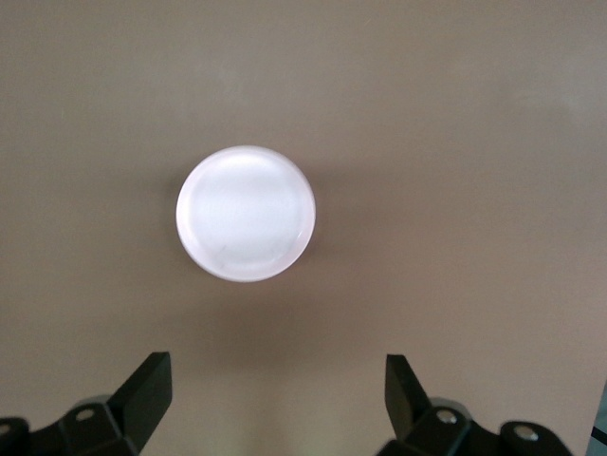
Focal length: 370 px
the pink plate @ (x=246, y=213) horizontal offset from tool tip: left: 2.7 in
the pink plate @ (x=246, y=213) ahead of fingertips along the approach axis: 13.8 in
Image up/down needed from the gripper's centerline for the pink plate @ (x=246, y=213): up
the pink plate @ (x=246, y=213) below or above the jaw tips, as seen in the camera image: above
